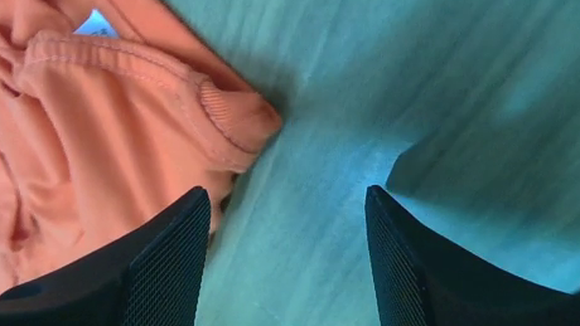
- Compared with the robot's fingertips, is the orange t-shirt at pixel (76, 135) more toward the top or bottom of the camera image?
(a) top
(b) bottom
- (a) top
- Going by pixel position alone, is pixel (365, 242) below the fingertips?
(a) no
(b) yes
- (b) yes
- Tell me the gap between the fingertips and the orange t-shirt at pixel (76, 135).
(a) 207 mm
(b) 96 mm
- (b) 96 mm
